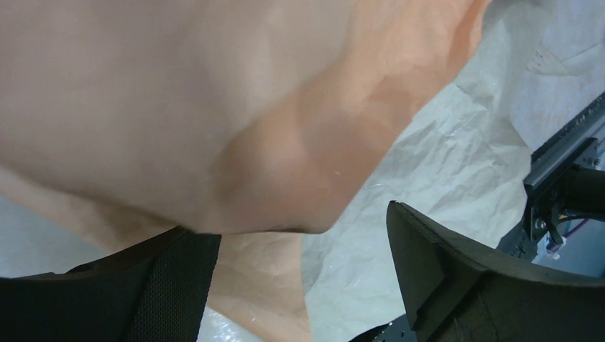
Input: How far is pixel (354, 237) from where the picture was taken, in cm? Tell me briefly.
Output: Depth: 20.7 centimeters.
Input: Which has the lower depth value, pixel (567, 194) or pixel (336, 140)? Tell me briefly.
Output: Pixel (336, 140) is closer to the camera.
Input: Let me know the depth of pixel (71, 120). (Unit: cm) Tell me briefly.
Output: About 11.2 centimeters.
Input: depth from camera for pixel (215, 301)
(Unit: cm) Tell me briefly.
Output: I'd say 15.6 centimeters.
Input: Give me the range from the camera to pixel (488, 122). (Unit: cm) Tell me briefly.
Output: Looks like 27.8 centimeters.
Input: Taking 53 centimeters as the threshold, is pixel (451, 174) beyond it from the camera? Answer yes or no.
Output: No
